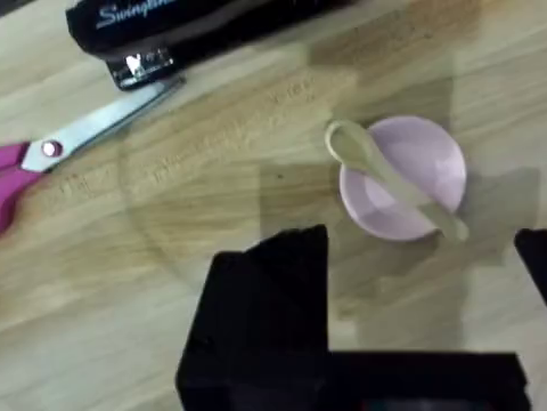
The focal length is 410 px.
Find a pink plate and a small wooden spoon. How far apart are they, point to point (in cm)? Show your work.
Pink plate: at (422, 152), depth: about 26.1 cm
Small wooden spoon: at (351, 144), depth: about 25.2 cm
Offset across the image: about 4.5 cm
Depth offset = 26.1 - 25.2 = 0.9 cm
Distance = sqrt(offset across the image^2 + depth offset^2) = sqrt(4.5^2 + 0.9^2) = 4.6 cm
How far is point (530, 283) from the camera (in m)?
0.29
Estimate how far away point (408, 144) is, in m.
0.26
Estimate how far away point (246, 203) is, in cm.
27.4
